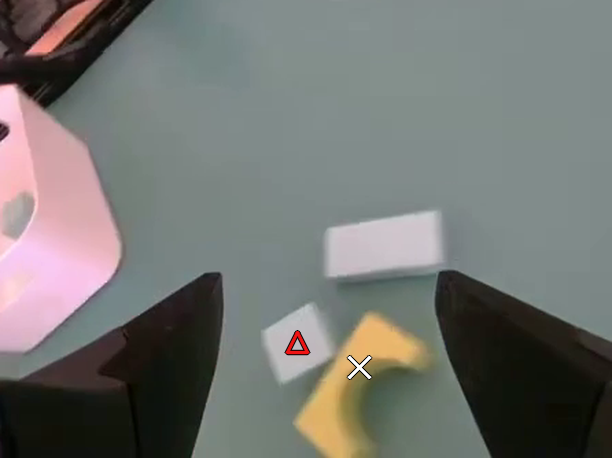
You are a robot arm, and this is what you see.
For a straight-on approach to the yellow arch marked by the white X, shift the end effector 0.02 m right and 0.08 m down.
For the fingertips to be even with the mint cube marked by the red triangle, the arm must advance 0.08 m.
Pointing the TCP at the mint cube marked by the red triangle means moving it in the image down.
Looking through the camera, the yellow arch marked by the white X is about 0.20 m away.
